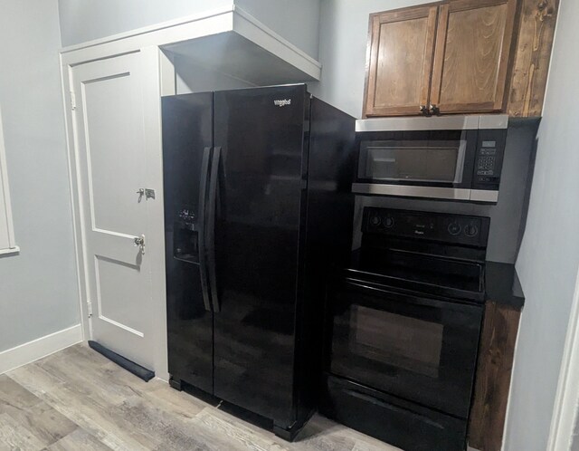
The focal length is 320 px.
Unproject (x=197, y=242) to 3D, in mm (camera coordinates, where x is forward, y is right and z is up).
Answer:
(1840, -521, -95)

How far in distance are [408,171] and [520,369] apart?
1017 mm

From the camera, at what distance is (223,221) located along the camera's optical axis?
5.45ft

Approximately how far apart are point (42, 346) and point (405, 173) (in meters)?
2.71

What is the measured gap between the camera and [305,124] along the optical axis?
142 centimetres

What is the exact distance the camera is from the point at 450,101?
1671mm

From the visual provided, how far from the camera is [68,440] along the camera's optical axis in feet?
5.36

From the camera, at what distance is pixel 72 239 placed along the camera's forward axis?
244cm

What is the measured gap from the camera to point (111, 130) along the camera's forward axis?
6.79 feet

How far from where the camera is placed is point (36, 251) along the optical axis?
7.31 feet

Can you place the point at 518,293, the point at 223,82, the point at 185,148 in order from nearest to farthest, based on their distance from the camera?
the point at 518,293, the point at 185,148, the point at 223,82

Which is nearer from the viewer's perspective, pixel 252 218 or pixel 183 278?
pixel 252 218

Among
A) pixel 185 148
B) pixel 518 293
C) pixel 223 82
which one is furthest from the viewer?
pixel 223 82

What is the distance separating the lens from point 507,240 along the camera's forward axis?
189cm

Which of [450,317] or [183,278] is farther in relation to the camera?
[183,278]

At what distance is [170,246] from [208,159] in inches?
23.6

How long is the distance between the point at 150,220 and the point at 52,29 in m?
1.49

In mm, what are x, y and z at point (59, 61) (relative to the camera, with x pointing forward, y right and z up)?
(2211, -1571, 1121)

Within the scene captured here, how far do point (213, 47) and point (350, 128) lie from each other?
2.80ft

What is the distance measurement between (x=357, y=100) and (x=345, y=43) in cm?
39

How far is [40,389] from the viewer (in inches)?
78.4

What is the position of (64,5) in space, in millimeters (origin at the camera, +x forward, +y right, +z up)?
(2127, -1476, 1440)

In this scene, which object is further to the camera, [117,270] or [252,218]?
[117,270]
